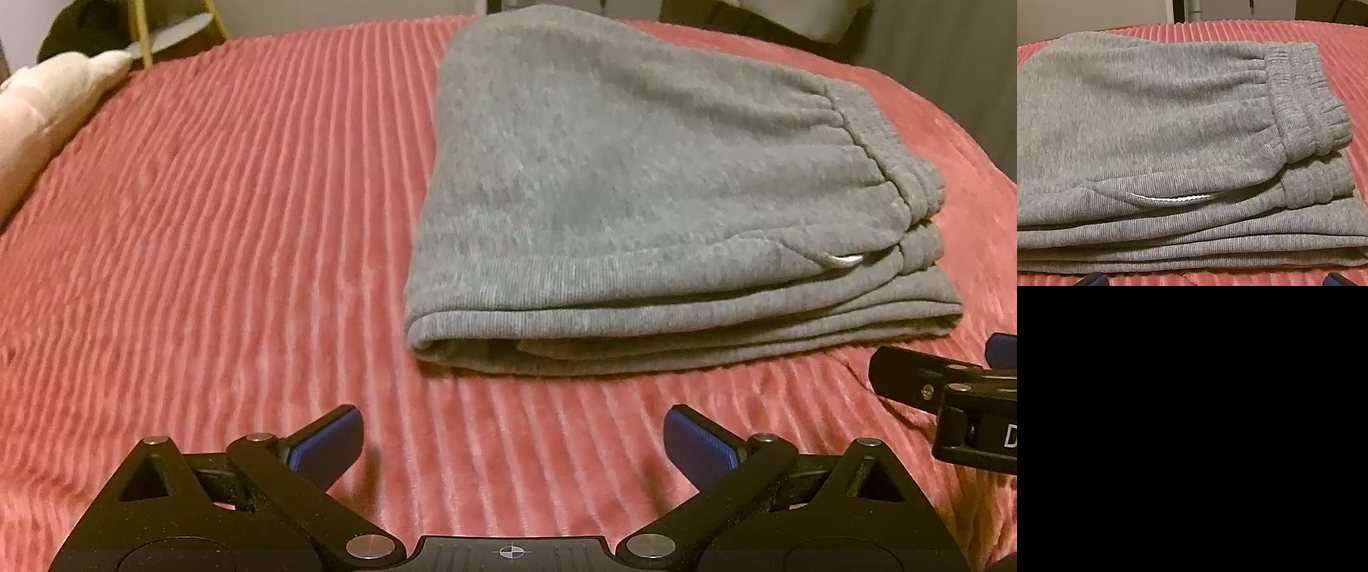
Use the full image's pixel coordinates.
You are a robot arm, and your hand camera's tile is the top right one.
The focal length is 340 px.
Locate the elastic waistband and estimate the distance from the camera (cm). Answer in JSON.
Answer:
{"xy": [1307, 104], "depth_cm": 22.6}

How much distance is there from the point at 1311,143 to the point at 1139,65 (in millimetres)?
181

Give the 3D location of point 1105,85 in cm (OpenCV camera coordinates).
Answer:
(-7.9, -5.4, 31.0)

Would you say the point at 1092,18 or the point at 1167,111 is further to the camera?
the point at 1092,18

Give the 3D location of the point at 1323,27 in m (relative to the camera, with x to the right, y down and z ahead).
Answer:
(0.235, -0.223, 0.586)

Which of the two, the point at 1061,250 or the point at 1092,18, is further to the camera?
the point at 1092,18

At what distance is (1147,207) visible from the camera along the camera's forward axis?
201 mm

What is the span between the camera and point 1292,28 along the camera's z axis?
579 millimetres

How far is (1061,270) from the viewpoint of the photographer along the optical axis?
21.1 cm

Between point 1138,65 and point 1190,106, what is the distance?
2.90 inches

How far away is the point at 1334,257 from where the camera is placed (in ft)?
0.657

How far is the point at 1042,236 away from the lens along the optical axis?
200mm

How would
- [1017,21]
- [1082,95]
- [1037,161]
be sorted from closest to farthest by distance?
[1037,161] → [1082,95] → [1017,21]

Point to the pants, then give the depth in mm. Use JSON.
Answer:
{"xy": [1155, 150], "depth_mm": 250}

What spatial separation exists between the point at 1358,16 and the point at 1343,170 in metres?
1.544

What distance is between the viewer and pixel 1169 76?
30.1 centimetres

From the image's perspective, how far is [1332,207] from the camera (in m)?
0.209

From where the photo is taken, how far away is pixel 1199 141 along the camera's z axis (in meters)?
0.243

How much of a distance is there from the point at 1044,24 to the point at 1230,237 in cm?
199.9
